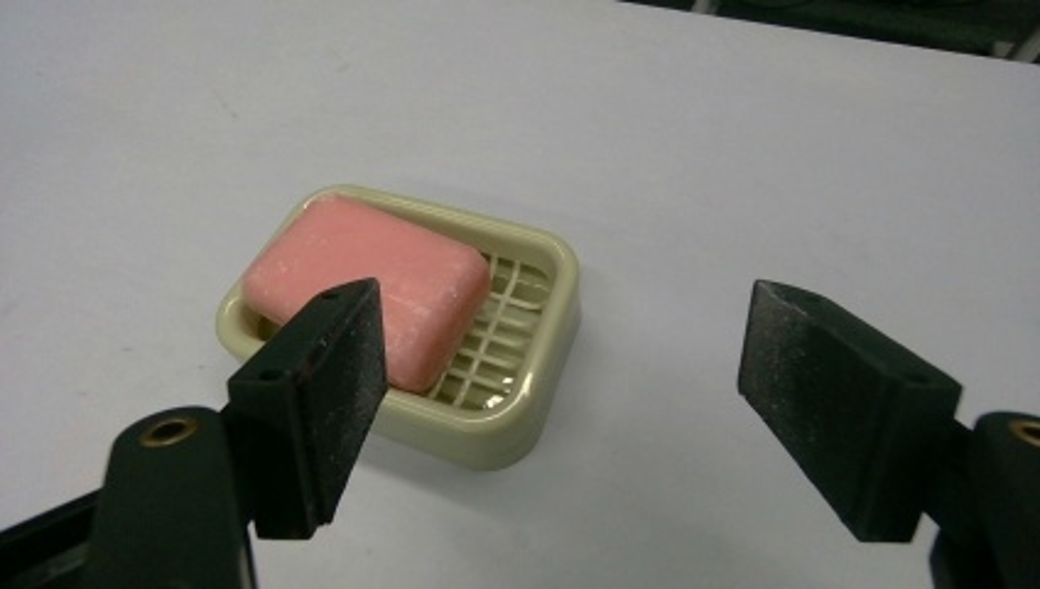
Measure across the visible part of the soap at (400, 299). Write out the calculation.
True span ≈ 7.6 cm
Opposite edges: (281, 236), (465, 334)
Span in pixels = √((465 − 281)² + (334 − 236)²) = 208 px
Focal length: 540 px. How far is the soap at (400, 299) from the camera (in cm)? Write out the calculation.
Depth = focal length × true span / span in pixels = 540 × 7.6 / 208 = 19.7 cm
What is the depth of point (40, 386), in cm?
21.8
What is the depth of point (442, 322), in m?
0.176
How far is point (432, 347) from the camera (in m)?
0.173
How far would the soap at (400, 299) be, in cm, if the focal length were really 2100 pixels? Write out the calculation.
Depth = focal length × true span / span in pixels = 2100 × 7.6 / 208 = 76.7 cm
